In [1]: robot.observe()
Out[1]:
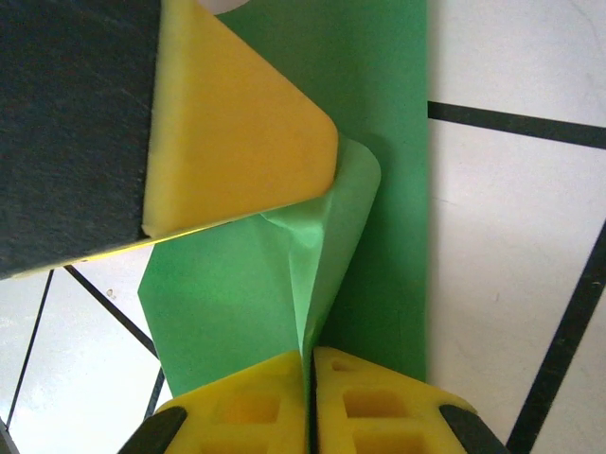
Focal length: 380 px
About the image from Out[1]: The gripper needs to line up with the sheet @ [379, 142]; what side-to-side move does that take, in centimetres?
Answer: 1.7 cm right.
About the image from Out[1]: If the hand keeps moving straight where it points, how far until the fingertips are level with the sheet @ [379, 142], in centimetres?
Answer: Approximately 2.5 cm.
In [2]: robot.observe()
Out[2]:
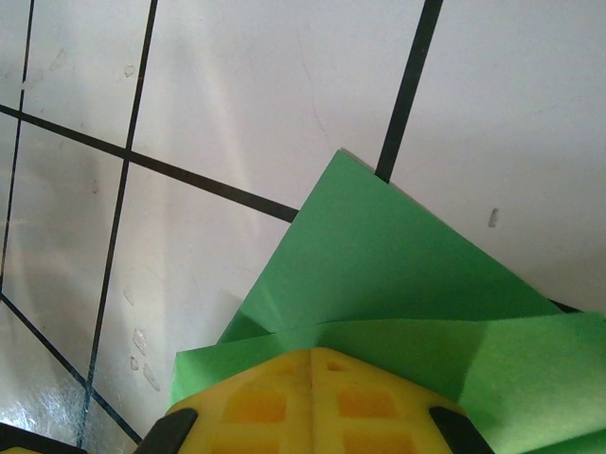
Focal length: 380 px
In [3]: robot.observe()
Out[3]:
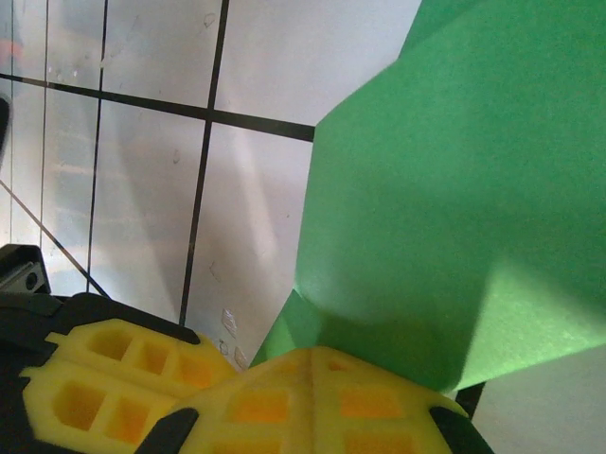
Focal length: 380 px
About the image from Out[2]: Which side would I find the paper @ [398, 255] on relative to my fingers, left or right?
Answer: Right.
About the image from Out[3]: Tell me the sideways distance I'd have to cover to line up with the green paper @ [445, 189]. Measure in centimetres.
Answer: 2.2 cm right.
